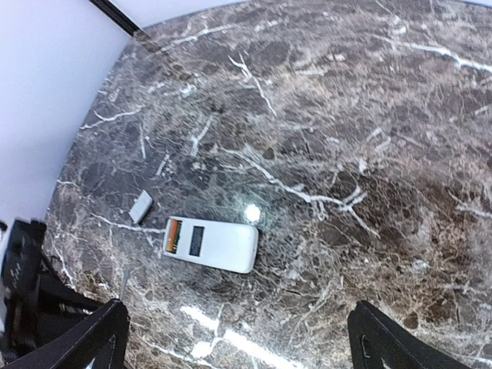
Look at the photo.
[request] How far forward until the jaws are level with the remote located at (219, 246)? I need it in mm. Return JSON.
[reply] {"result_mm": 173}
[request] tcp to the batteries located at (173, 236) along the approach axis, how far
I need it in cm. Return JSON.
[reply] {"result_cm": 21.3}
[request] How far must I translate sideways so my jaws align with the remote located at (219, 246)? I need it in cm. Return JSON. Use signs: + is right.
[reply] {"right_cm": -2.3}
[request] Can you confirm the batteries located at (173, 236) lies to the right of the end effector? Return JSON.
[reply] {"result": false}
